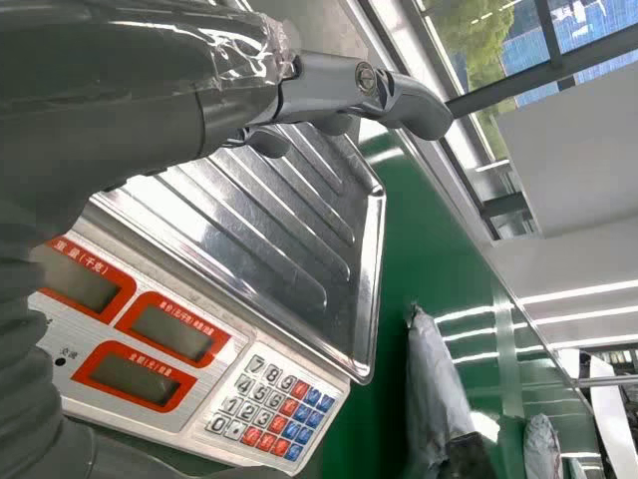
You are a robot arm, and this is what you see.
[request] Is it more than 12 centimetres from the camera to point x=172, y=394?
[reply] Yes
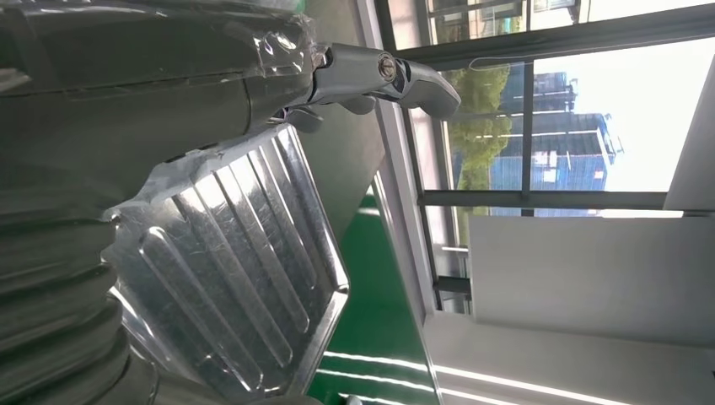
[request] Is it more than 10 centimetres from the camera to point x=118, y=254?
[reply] Yes
